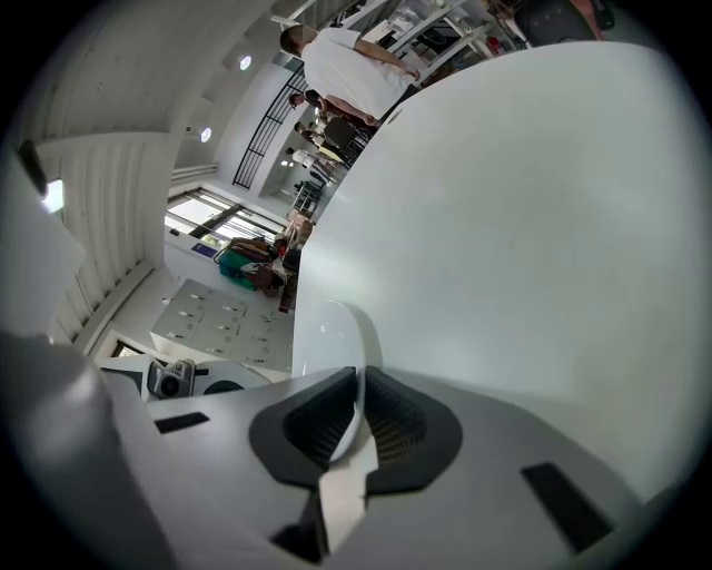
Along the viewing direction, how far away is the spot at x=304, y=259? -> About 51 centimeters
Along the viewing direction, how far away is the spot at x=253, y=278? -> About 273 centimeters
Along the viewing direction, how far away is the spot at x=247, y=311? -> About 208 centimeters
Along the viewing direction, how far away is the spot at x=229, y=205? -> About 510 centimeters
